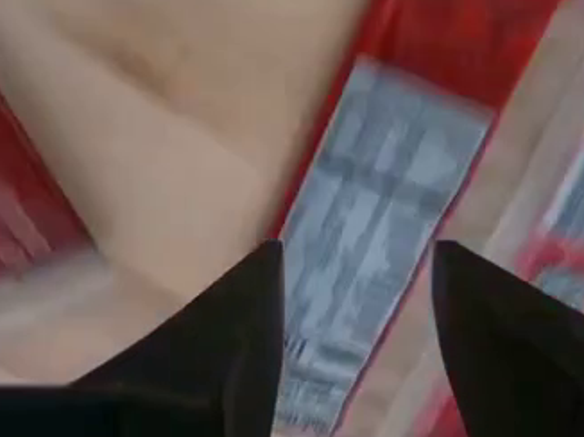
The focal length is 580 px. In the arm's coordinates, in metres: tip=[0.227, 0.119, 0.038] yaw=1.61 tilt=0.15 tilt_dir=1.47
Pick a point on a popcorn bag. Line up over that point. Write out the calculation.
Popcorn bag: pixel (541, 54)
Where the gripper would land: (321, 161)
Error right in the image ≈ 0.061 m
Error up in the image ≈ 0.027 m
Image right, in the arm's axes = (cos(yaw), sin(yaw)) = (cos(1.61), sin(1.61)) = (-0.039, 0.999)
Image up, in the arm's axes = (-sin(yaw), cos(yaw)) = (-0.999, -0.039)
Move = error right * image right + error up * image up = 0.061 * (-0.039, 0.999) + 0.027 * (-0.999, -0.039) = (-0.029, 0.060) m
Goal = tip + move = (0.227, 0.119) + (-0.029, 0.060) = (0.198, 0.179) m
Distance to move = sqrt((-0.029)^2 + 0.060^2) = 0.067 m
Lined up to begin with (within 0.02 m)? 0.067 >= 0.02, so no
